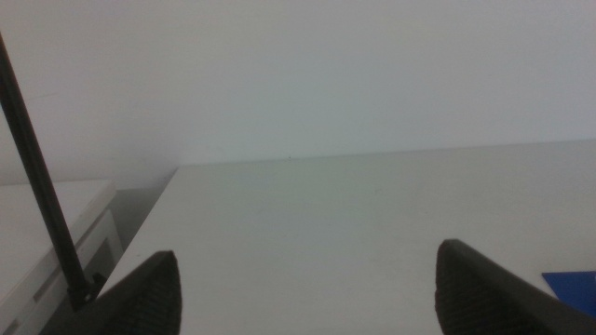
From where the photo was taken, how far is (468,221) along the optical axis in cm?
46.0

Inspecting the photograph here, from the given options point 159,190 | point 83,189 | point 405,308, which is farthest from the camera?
point 159,190

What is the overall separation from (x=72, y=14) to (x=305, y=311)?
498 millimetres

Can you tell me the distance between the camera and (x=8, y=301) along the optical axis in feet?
1.278

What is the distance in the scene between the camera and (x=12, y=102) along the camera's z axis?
0.398 meters

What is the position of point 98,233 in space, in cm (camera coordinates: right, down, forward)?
(-27.9, 8.7, 57.9)

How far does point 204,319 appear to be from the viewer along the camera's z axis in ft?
1.172

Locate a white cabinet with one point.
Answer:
(43, 234)

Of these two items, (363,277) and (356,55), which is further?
(356,55)

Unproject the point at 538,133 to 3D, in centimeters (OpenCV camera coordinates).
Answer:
(35.6, -5.4, 63.8)

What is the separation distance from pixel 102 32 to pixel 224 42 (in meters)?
0.165

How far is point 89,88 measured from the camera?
60.8 cm

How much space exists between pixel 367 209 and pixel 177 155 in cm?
31.6

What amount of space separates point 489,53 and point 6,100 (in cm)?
57.8

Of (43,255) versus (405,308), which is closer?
(405,308)

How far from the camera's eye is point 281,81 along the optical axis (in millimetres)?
599

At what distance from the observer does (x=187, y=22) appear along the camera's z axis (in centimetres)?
56.8

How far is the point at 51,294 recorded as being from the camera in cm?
45.1
